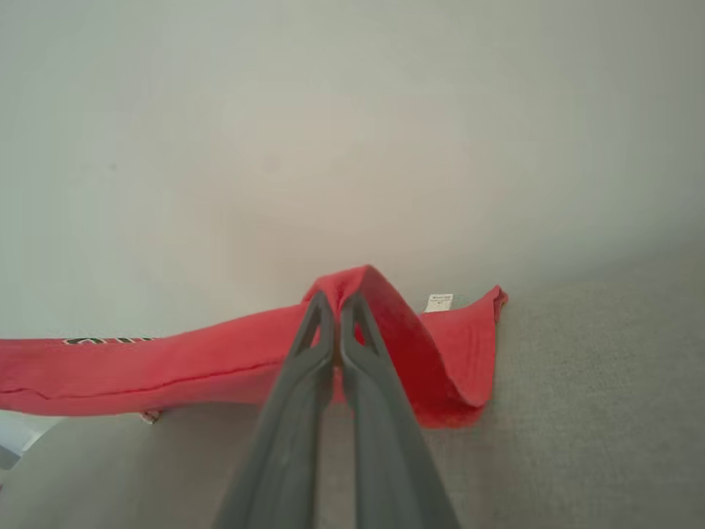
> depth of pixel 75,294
0.558 meters
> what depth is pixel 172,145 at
0.402 meters
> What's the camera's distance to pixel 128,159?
0.421 meters
